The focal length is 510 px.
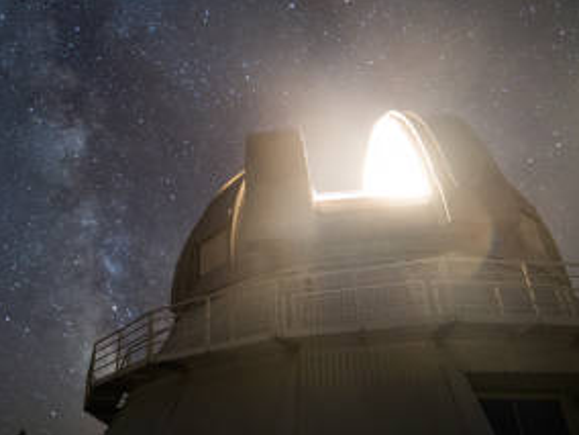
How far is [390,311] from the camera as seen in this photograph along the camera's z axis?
13360 millimetres

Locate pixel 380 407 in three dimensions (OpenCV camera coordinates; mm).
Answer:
(1813, 4111, 11697)

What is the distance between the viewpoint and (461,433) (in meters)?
11.1

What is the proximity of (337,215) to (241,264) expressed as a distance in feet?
10.8

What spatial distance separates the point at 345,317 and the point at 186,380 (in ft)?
15.8

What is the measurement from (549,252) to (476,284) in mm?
6833

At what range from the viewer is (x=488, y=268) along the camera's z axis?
14959 mm

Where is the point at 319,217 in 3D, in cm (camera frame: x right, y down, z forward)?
(76, 5, 1627)

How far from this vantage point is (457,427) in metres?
11.2

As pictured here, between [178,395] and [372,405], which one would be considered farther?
[178,395]

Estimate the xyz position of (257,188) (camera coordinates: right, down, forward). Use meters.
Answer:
(-1.01, -0.77, 14.78)

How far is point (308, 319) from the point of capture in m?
13.5

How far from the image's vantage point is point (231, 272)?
1601cm

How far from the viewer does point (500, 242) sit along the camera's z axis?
15546mm

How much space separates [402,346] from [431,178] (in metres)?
4.82

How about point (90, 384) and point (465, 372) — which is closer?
point (465, 372)

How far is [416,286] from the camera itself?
13951 mm

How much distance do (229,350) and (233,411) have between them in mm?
1454

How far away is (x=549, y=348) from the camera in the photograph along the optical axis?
13826 mm

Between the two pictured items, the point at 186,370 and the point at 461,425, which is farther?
the point at 186,370

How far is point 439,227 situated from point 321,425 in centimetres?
643
